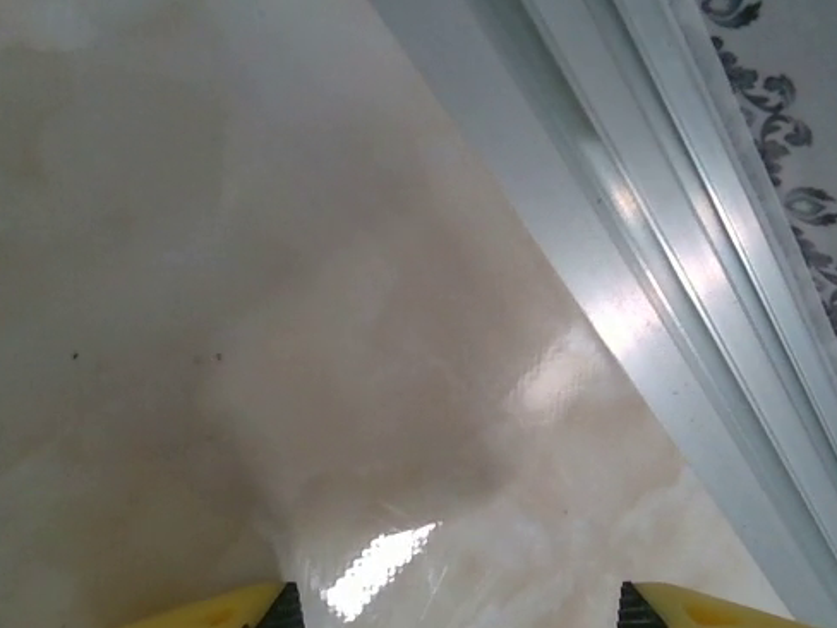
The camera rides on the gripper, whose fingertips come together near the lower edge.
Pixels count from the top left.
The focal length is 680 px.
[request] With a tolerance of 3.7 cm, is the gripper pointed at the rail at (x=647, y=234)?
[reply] no
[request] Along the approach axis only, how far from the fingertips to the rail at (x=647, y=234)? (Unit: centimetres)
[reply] 5.8 cm
